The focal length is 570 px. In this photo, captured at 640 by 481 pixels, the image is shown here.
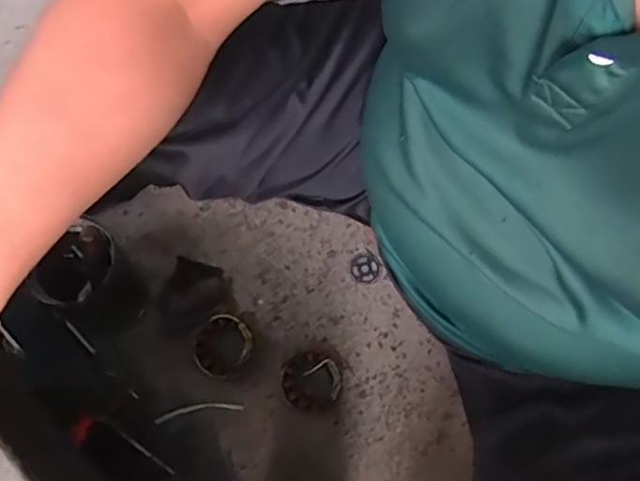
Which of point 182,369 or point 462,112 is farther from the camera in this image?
point 182,369

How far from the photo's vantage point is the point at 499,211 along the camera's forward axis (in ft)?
1.168

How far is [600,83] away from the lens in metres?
0.243

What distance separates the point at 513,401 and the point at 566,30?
332mm

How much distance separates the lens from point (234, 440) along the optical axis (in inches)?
30.81

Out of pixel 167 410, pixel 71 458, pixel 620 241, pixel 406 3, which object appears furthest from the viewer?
pixel 167 410

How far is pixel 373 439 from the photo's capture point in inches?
31.40

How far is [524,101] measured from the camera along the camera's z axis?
290mm

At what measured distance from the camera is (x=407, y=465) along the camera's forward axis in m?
0.782

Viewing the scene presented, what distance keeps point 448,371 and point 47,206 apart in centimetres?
63.0

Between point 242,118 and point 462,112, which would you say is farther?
point 242,118

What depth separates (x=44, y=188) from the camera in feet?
1.137

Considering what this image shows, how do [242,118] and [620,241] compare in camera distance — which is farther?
[242,118]

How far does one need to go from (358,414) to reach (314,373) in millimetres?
91

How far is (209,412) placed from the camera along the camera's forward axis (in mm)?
801

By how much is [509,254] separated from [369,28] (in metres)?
0.238

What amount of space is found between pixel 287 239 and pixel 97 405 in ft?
1.184

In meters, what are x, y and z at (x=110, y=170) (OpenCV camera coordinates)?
(-0.140, -0.047, 0.381)

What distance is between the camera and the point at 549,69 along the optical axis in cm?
25.6

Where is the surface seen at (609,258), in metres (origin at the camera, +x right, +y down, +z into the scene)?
(0.143, 0.009, 0.283)

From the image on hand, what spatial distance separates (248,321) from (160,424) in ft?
0.604

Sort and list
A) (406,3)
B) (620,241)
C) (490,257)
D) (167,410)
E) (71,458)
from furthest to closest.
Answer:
(167,410), (71,458), (490,257), (406,3), (620,241)

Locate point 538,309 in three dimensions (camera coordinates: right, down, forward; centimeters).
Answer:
(13.1, 4.1, 34.4)
